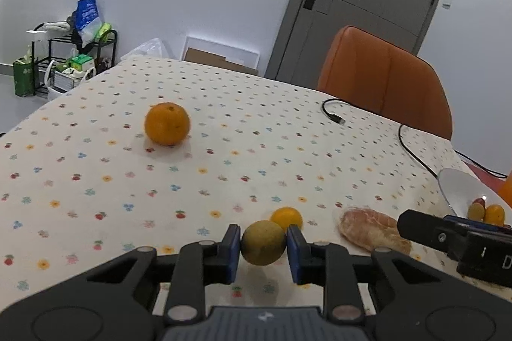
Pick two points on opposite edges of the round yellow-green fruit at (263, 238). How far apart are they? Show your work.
Real span ≈ 2.4 cm
Endpoints: (263, 220), (263, 265)
Span in the image = 265 - 220 = 45 px
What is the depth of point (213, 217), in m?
0.195
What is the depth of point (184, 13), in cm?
143.9
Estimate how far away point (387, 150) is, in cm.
39.8
